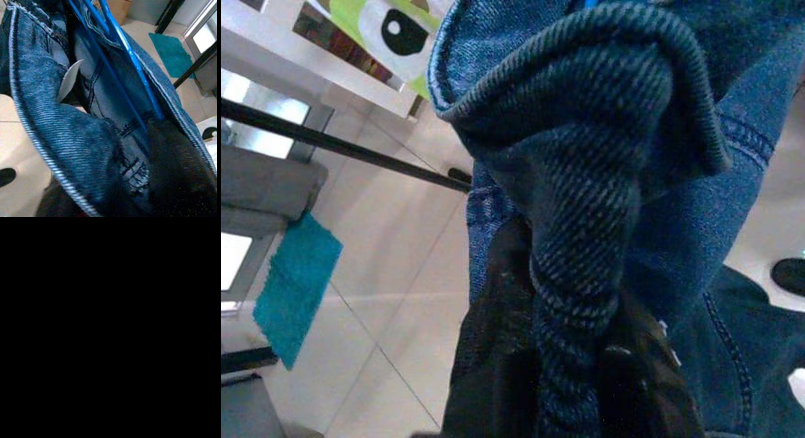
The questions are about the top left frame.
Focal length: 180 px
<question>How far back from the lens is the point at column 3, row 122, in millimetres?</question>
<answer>About 831 millimetres.</answer>
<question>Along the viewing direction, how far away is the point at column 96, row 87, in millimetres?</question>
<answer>170 millimetres.</answer>
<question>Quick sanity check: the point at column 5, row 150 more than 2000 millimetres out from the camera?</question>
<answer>No</answer>
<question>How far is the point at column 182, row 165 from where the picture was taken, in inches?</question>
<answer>Maybe 2.5 inches.</answer>
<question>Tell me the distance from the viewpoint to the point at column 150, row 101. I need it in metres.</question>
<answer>0.100 metres, roughly.</answer>
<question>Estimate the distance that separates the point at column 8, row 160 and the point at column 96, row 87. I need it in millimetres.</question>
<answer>approx 766 millimetres</answer>
